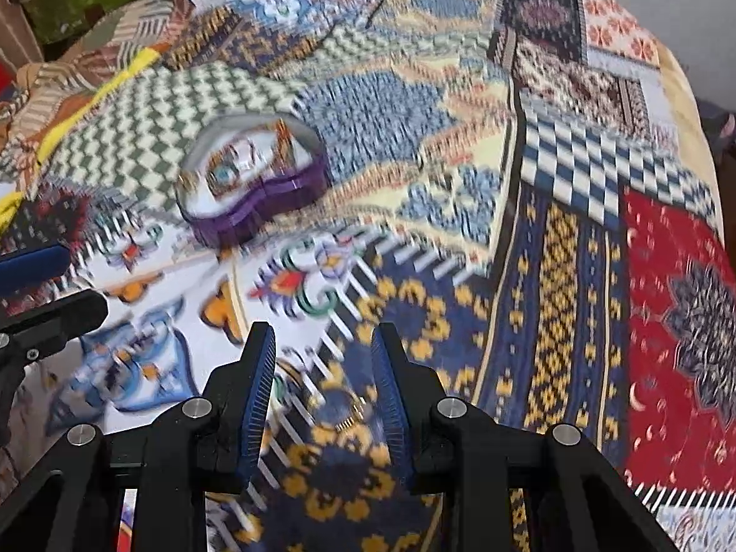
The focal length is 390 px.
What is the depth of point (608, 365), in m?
0.15
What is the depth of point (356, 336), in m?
0.16
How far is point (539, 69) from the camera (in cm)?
32.9
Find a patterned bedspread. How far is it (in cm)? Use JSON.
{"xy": [519, 207], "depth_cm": 19.8}
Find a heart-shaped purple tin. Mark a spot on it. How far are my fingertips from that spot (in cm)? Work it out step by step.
Where the fingertips would meet: at (320, 347), depth ≈ 12.9 cm
Heart-shaped purple tin: at (252, 167), depth ≈ 25.0 cm
Forward = object depth - fingertip depth = 25.0 - 12.9 = 12.1 cm
Right of the fingertips ≈ -4.4 cm
Down from the fingertips ≈ -8.5 cm
Total distance = √(forward² + right² + down²) = √(12.1² + (-4.4)² + (-8.5)²) = 15.4 cm
